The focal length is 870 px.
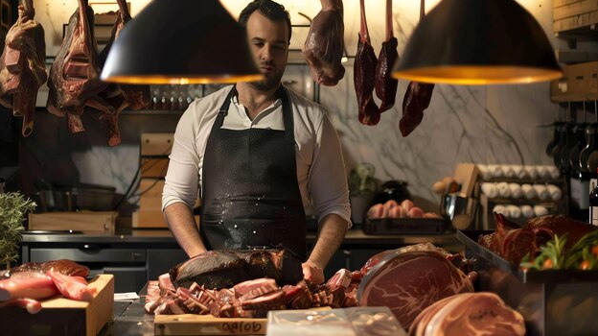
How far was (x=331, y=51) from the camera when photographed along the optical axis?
3.39m

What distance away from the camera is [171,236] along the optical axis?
5.41m

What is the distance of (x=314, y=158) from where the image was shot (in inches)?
157

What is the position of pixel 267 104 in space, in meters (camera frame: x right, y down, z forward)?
(-0.14, -0.30, 4.02)

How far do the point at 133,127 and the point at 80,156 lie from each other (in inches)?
16.7

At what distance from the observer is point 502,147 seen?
636 cm

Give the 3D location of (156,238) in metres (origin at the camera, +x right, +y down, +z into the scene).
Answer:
(-0.89, 0.44, 5.39)

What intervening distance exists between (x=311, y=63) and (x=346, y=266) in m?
2.29

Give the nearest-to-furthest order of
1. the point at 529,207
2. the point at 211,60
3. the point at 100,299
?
the point at 211,60
the point at 100,299
the point at 529,207

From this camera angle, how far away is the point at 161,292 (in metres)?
2.94

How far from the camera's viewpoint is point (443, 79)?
90.8 inches

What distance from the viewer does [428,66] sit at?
6.73 ft

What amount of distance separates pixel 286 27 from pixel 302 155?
0.58 m

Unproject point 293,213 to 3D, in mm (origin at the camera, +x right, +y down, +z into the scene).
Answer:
(-24, 207, 3947)

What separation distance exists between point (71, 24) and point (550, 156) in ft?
13.2

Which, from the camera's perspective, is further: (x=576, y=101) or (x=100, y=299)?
(x=576, y=101)

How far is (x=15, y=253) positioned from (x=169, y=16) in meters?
1.61

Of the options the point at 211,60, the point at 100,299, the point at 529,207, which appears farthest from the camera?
the point at 529,207

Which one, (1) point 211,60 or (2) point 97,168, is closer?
(1) point 211,60

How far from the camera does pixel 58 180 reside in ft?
20.3

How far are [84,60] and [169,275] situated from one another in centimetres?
97

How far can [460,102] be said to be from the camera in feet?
20.7

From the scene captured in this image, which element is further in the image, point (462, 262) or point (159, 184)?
point (159, 184)
